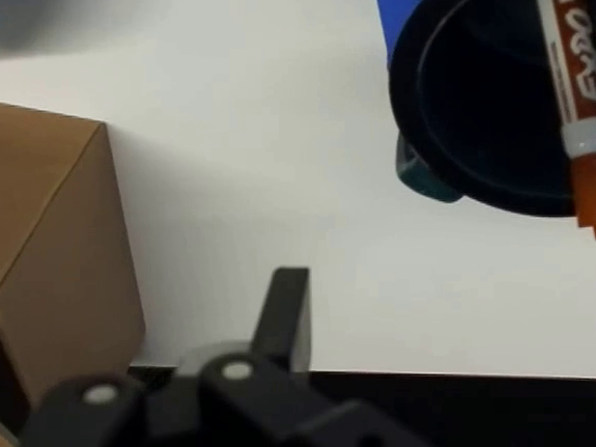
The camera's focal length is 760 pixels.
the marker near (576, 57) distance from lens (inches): 9.5
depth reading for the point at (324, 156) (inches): 15.6
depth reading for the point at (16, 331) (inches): 14.1
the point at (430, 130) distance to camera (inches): 9.8
